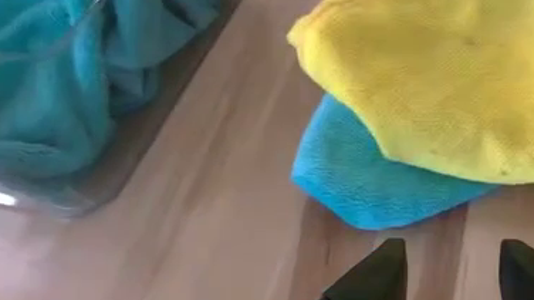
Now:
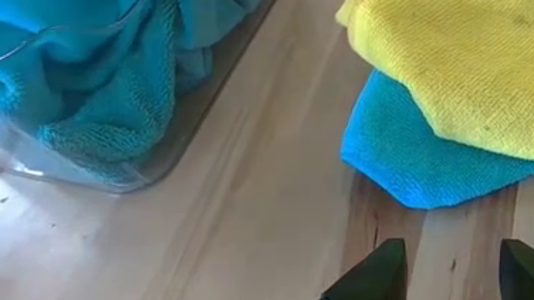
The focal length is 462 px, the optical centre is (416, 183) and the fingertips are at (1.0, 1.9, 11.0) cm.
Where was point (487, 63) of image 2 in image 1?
[435, 86]
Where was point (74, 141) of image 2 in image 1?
[6, 164]
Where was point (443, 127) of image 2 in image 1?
[391, 150]
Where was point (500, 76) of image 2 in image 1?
[447, 99]
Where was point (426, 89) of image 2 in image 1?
[374, 113]
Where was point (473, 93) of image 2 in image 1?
[420, 116]
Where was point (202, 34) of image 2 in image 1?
[145, 55]
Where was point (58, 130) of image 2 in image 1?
out of view
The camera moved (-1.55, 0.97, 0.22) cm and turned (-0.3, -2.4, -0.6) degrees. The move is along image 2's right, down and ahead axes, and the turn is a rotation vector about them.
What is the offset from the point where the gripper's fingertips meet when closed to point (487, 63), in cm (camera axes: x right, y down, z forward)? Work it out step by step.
Match in image 1: (435, 86)
Lens distortion: small
Corrected for the turn = (435, 86) rotated by (0.3, 2.4, 0.6) degrees = (455, 84)
Shift in x = 455 - 487 = -32 px
Pixels from centre = 455 - 416 = 39 px
Depth = (focal length · move right - pixels from centre · move ahead) / shift = (462 · (-1.55) - 39 · 0.22) / (-32) = (-716.1 - 8.58) / (-32) = -724.68 / (-32) = 22.6 cm
Right of the camera = (x - centre x) · depth / focal length = (487 - 416) · 22.6 / 462 = 3.5 cm
Down from the camera = (y - centre y) · depth / focal length = (63 - 183) · 22.6 / 462 = -5.9 cm
Offset = (right, down, depth) - fingertips = (3.5, -5.9, 22.6) - (1.0, 1.9, 11.0) = (2.5, -7.8, 11.6) cm
Between the fingers? no
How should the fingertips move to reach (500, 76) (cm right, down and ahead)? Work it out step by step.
Match in image 1: (447, 99)
Lens distortion: small
Corrected for the turn = (447, 99) rotated by (0.3, 2.4, 0.6) degrees = (467, 97)
Shift in x = 467 - 500 = -33 px
Pixels from centre = 467 - 416 = 51 px
Depth = (focal length · move right - pixels from centre · move ahead) / shift = (462 · (-1.55) - 51 · 0.22) / (-33) = (-716.1 - 11.22) / (-33) = -727.32 / (-33) = 22.0 cm
Right of the camera = (x - centre x) · depth / focal length = (500 - 416) · 22.0 / 462 = 4.0 cm
Down from the camera = (y - centre y) · depth / focal length = (76 - 183) · 22.0 / 462 = -5.1 cm
Offset = (right, down, depth) - fingertips = (4.0, -5.1, 22.0) - (1.0, 1.9, 11.0) = (3.0, -7.0, 11.0) cm
Between the fingers? no
